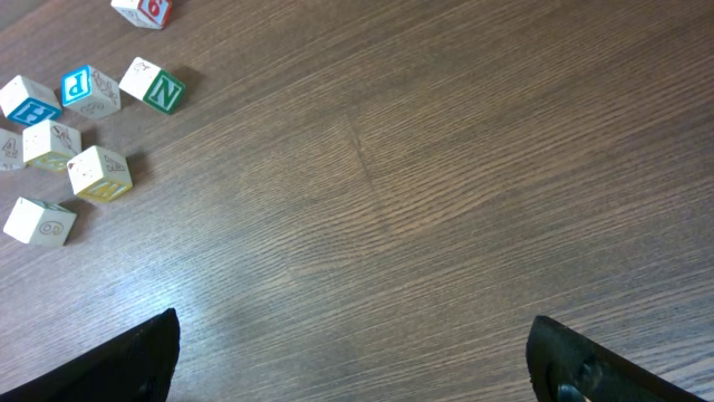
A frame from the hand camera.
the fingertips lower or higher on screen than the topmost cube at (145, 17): Lower.
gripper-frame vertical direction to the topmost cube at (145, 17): Up.
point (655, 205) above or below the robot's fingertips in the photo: Above.
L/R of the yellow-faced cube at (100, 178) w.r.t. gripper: Left.
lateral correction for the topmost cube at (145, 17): Left by 19 cm.
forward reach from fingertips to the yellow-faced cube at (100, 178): 18 cm.
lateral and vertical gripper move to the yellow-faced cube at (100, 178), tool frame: Left by 20 cm, down by 3 cm.
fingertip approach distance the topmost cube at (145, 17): 29 cm.
